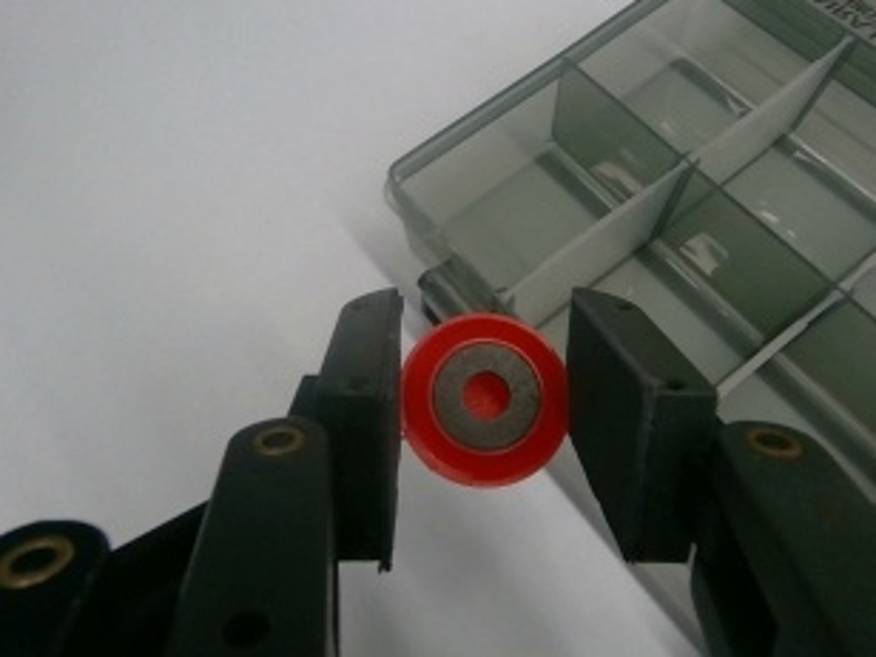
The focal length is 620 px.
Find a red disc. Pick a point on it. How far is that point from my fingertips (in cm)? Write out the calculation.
Where the fingertips would meet: pixel (477, 351), depth ≈ 11.2 cm
Red disc: pixel (484, 379), depth ≈ 9.0 cm
Forward = object depth − fingertip depth = 9.0 − 11.2 = -2.2 cm
Right of the fingertips ≈ -0.1 cm
Down from the fingertips ≈ 0.3 cm
Total distance = √(forward² + right² + down²) = √((-2.2)² + (-0.1)² + 0.3²) = 2.2 cm
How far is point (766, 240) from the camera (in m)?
0.154
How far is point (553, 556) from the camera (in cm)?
16.5
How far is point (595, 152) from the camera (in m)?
0.194
